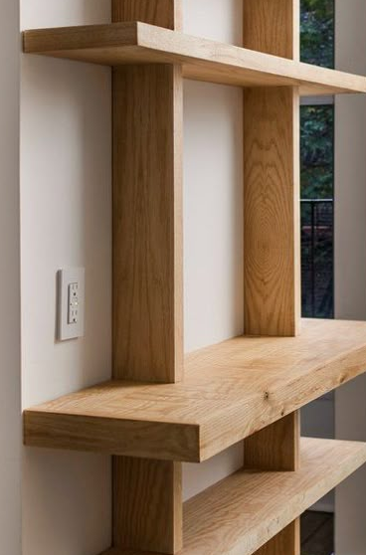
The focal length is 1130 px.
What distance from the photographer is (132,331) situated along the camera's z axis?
68.9 inches

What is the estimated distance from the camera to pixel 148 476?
68.9 inches

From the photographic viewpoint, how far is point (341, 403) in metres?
3.25

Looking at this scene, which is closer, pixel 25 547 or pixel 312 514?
pixel 25 547

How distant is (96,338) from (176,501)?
0.27 metres

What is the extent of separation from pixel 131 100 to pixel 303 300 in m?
2.36

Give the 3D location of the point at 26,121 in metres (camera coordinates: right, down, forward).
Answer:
(-0.21, -0.21, 1.54)

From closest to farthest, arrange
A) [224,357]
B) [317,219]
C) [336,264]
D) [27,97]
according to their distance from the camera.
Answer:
[27,97] → [224,357] → [336,264] → [317,219]

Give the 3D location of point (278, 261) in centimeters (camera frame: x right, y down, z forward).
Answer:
(19, -3, 223)

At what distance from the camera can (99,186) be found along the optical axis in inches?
67.7

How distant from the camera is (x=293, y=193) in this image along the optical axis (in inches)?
86.8

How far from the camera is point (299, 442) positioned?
231cm

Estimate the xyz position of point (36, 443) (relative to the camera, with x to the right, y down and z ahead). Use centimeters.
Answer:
(-20, 22, 155)

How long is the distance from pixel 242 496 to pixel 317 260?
1.99 m

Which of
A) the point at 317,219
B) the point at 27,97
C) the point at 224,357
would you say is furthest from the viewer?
the point at 317,219

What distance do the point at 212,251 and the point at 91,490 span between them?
1.87 ft

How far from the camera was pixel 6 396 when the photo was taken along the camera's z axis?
156cm

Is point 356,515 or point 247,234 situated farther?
point 356,515

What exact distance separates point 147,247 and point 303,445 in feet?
2.81

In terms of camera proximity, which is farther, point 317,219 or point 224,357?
point 317,219

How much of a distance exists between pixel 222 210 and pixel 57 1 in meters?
0.68

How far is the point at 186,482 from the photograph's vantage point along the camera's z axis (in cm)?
205

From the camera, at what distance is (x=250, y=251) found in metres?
2.25
